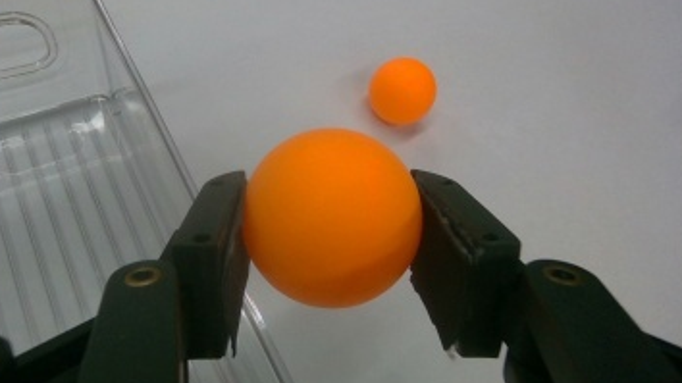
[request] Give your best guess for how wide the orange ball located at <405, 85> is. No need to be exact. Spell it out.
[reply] four centimetres
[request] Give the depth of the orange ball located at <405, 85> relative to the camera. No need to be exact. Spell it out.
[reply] twenty-four centimetres
